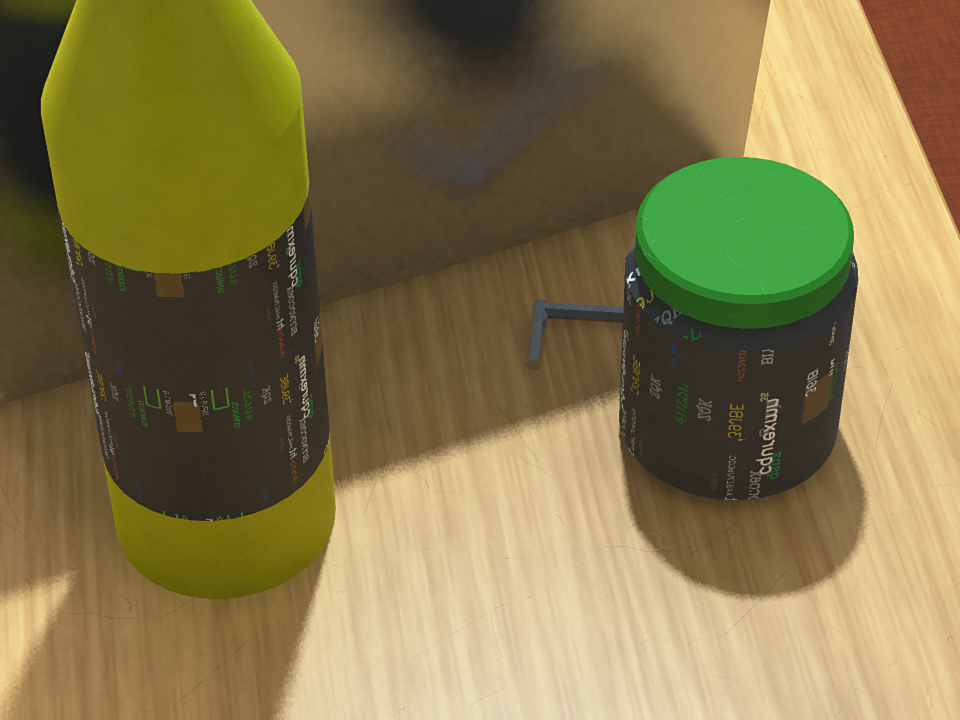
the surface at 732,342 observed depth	791 millimeters.
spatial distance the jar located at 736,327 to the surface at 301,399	141 millimeters.
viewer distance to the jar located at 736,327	788 millimeters.
